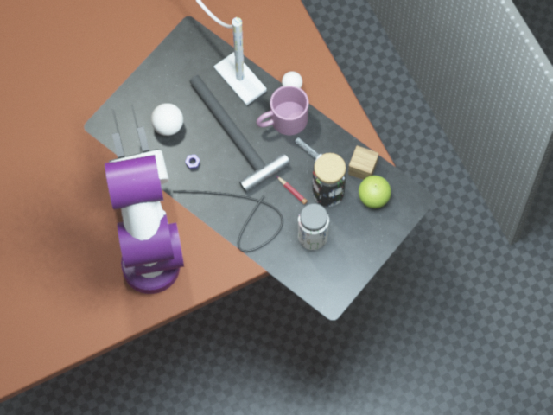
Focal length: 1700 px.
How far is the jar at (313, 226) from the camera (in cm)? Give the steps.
Real span ≈ 5.9 cm
Opposite edges: (298, 225), (327, 227)
Span in the image = √((327 − 298)² + (227 − 225)²) = 29 px
Depth = focal length × real span ÷ span in the image = 1700 × 5.9 ÷ 29 = 345.9 cm
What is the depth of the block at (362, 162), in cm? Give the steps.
Real span ≈ 5.9 cm
Opposite edges: (358, 177), (367, 150)
Span in the image = √((367 − 358)² + (177 − 150)²) = 28 px
Depth = focal length × real span ÷ span in the image = 1700 × 5.9 ÷ 28 = 358.2 cm
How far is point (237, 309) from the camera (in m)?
4.101
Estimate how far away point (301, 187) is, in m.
3.533
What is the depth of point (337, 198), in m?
3.482
